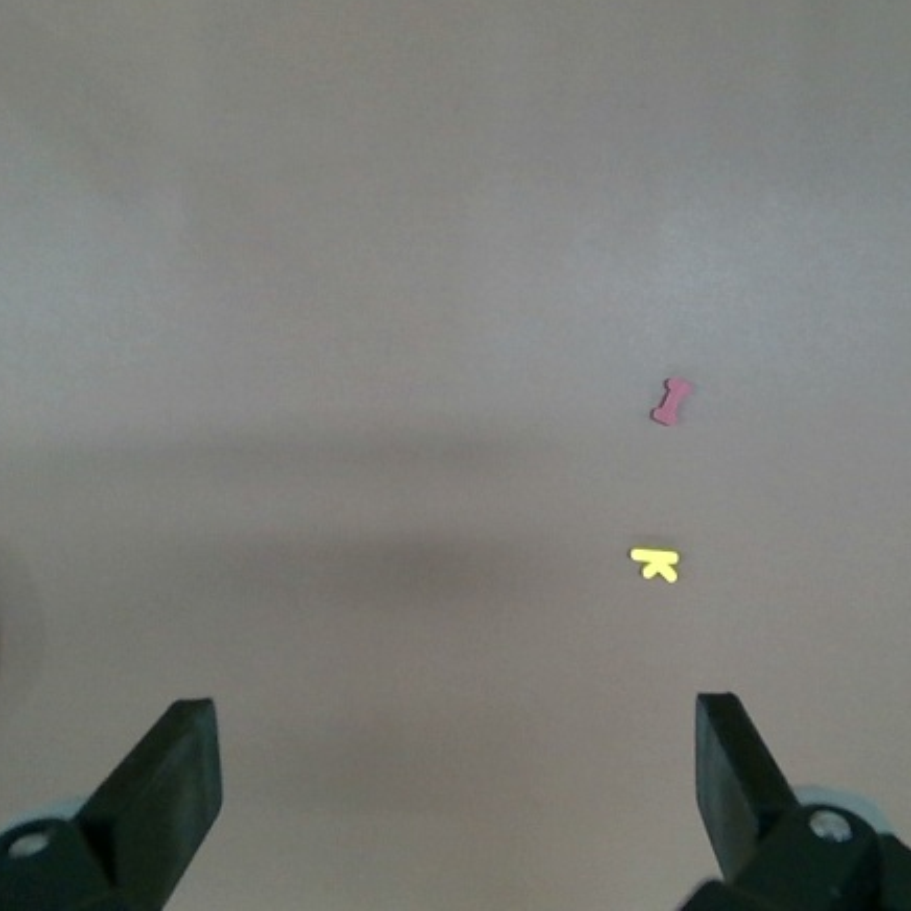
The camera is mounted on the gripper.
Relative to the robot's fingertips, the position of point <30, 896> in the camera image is lower.
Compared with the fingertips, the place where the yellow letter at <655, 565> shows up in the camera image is higher.
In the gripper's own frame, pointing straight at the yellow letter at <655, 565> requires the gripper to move down.
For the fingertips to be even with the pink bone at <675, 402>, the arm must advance 16 in.
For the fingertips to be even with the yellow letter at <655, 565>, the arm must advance 16 in.
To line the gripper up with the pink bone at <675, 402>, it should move 5 in to the right and 1 in up.
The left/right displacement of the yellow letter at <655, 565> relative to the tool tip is 5 in to the right.
